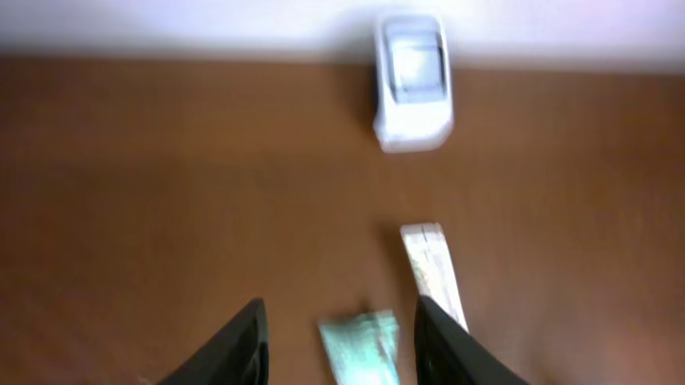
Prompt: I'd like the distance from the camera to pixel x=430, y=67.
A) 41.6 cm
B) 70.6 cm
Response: A)

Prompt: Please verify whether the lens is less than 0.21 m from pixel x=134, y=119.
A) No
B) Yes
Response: A)

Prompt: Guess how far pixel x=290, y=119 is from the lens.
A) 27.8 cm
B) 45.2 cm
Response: B)

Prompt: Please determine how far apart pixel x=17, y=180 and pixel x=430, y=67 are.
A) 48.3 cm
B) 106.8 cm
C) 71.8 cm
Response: A)

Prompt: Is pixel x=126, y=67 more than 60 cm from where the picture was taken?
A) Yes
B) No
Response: B)

